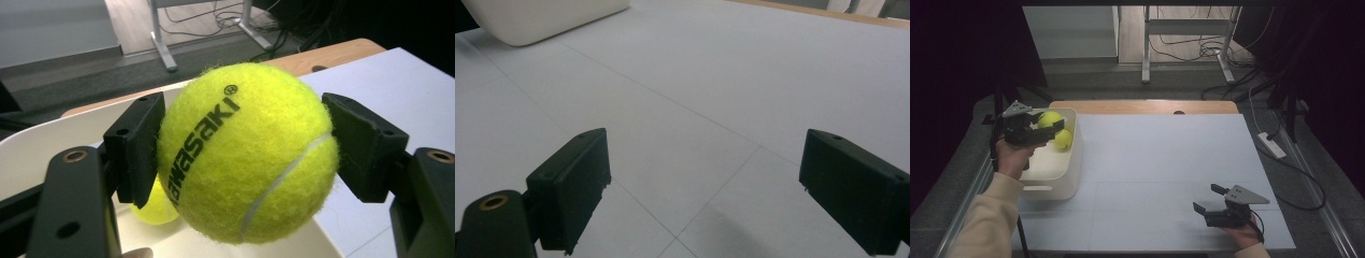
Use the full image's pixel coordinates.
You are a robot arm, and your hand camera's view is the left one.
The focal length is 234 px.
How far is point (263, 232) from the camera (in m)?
0.08
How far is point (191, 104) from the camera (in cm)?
8.3
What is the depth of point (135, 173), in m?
0.08
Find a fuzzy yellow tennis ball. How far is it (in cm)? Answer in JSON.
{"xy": [247, 149], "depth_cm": 7.1}
